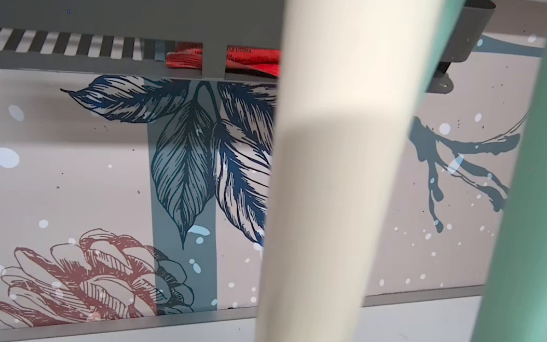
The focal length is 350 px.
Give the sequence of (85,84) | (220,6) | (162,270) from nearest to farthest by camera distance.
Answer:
(220,6)
(85,84)
(162,270)

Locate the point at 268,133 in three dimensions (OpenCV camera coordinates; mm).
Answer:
(-8, -43, 454)

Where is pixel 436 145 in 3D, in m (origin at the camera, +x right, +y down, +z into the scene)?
(0.236, -0.032, 0.530)

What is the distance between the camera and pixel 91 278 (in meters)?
0.448

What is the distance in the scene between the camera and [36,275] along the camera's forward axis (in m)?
0.426

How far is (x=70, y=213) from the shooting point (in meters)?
0.416

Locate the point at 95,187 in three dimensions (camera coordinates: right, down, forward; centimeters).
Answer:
(-21.6, 2.0, 41.6)

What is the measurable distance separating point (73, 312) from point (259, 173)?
0.312 m

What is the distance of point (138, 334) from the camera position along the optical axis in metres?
0.423

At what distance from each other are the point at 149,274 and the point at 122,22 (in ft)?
1.146

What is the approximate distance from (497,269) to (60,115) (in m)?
0.421

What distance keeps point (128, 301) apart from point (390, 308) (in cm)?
38.6

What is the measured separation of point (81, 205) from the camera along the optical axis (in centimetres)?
41.8

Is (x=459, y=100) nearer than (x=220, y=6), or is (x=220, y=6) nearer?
(x=220, y=6)

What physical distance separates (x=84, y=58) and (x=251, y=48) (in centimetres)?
10.3

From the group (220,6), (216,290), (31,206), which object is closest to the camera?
(220,6)

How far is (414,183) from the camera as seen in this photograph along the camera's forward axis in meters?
0.544

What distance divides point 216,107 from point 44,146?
0.197 m

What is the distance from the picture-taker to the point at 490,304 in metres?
0.076

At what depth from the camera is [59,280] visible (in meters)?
0.437

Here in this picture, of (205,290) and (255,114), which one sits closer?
(255,114)

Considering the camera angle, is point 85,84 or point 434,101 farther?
point 434,101

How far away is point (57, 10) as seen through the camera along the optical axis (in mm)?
197
